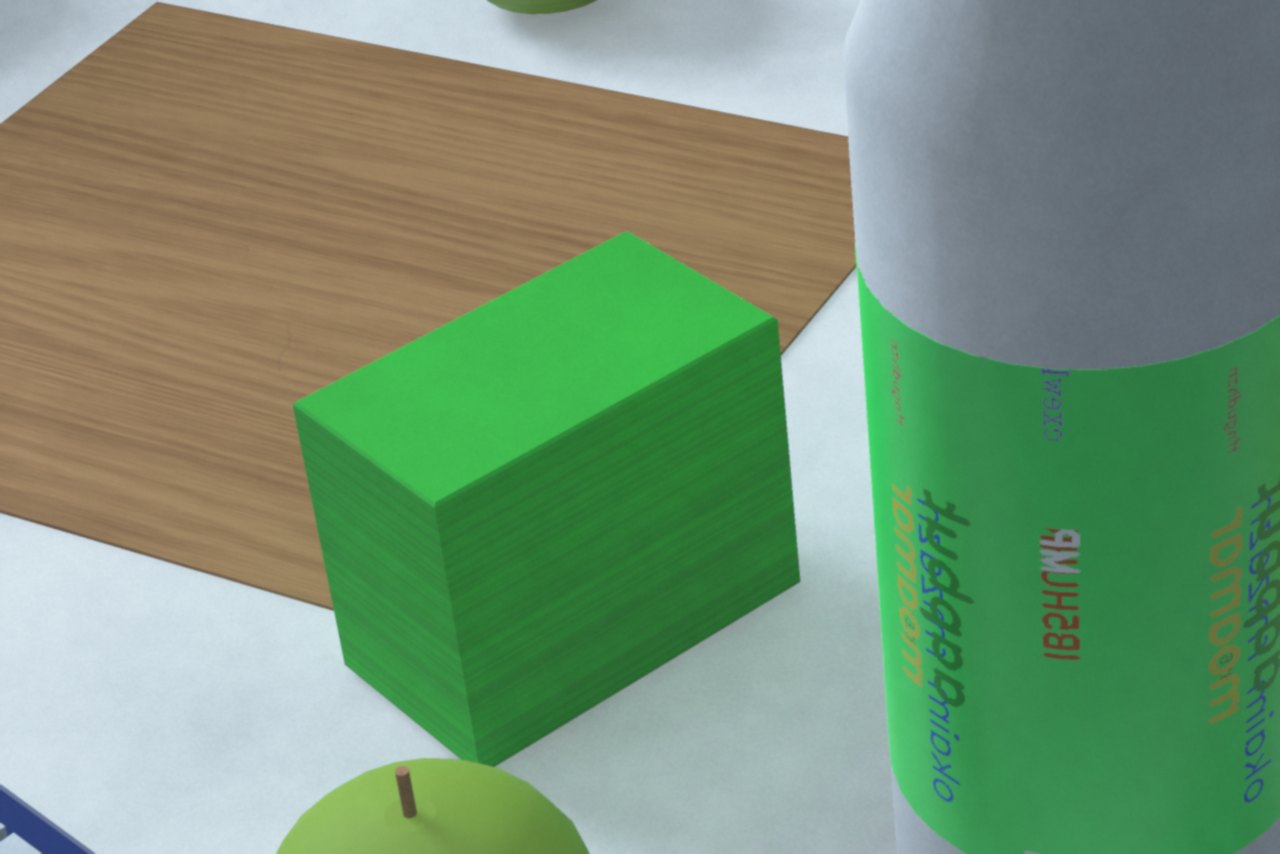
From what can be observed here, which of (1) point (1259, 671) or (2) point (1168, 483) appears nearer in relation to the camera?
(2) point (1168, 483)

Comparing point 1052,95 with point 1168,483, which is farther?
point 1168,483

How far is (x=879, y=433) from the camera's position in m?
0.518

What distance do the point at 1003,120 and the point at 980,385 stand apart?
0.048 meters

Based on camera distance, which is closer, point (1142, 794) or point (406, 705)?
point (1142, 794)

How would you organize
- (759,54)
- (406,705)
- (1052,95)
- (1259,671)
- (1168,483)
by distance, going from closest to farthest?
(1052,95) → (1168,483) → (1259,671) → (406,705) → (759,54)

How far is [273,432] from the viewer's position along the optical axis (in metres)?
0.745

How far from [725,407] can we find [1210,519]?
16.0 cm

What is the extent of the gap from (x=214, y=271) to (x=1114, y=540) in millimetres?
365

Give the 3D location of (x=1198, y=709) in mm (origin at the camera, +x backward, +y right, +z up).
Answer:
(-521, 93, -47)

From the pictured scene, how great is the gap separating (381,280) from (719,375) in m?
0.183

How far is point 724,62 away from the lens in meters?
0.870

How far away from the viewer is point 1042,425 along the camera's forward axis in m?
0.486

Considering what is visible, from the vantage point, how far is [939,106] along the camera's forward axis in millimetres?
464

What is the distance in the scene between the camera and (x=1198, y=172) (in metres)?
0.459

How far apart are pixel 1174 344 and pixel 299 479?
30.0 cm

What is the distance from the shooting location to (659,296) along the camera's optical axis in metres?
0.647

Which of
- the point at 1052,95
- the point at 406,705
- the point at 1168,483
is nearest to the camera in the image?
the point at 1052,95

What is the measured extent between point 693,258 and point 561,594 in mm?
178

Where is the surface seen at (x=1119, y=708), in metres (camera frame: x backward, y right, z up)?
(-0.518, 0.080, -0.047)

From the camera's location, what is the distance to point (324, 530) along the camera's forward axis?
64.6 centimetres

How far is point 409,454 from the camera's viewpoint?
0.611 meters

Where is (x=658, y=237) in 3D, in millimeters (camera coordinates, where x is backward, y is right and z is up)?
(-798, 5, 49)
